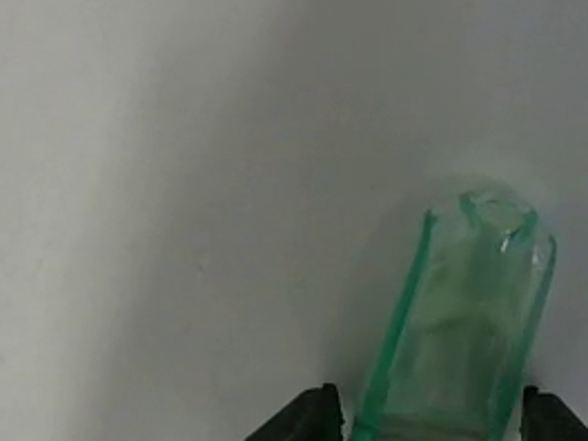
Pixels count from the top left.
Checking the point at (x=375, y=34) against the point at (x=277, y=377), the one with less depth is the point at (x=375, y=34).
Checking the point at (x=551, y=141) against the point at (x=252, y=408), the one with less depth is the point at (x=551, y=141).
The segment joining the short green translucent marker at (x=448, y=393) and the point at (x=252, y=408) has a length of 36 mm.
Of the point at (x=23, y=339) and the point at (x=188, y=116), the one in front from the camera's view is the point at (x=188, y=116).
Seen from the camera, the short green translucent marker at (x=448, y=393) lies at a depth of 134 mm.
The Euclidean distance from the point at (x=23, y=339) to the point at (x=551, y=141) measures 91 mm.
Looking through the camera, the point at (x=210, y=353) is about 146 mm away.
